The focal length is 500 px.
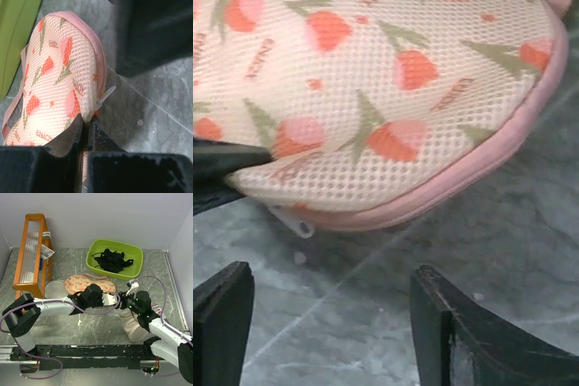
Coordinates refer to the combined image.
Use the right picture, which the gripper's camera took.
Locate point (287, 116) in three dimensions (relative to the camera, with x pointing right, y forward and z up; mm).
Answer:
(-42, 209, 32)

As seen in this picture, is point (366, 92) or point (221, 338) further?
point (366, 92)

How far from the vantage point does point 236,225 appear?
0.29 m

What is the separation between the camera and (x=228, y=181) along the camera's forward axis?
0.18m

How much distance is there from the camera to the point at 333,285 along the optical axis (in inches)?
10.15

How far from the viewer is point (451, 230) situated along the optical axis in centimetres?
25.1

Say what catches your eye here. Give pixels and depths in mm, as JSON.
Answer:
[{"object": "bag", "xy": [336, 46], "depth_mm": 215}]

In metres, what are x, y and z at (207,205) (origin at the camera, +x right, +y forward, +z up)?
(-0.065, 0.175, -0.004)

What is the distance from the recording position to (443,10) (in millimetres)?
217

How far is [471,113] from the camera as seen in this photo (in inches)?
7.19

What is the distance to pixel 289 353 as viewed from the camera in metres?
0.25

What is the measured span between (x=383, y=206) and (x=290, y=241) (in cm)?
12.0

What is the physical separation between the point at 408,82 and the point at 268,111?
6.1cm

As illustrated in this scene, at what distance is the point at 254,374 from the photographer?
0.829 feet

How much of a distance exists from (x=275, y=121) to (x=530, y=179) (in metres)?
0.13

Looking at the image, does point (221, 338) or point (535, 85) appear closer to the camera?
point (221, 338)

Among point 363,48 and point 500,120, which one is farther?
point 363,48

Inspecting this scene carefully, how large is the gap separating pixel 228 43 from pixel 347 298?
5.47 inches
